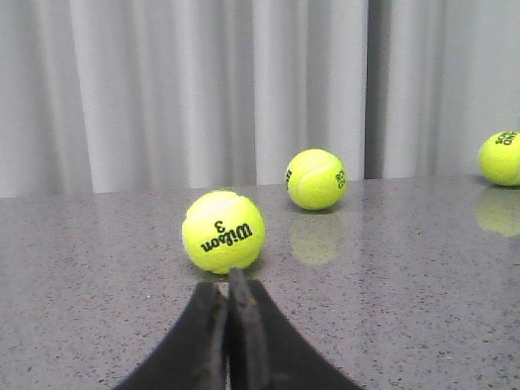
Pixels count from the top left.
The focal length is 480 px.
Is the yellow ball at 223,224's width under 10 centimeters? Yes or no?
yes
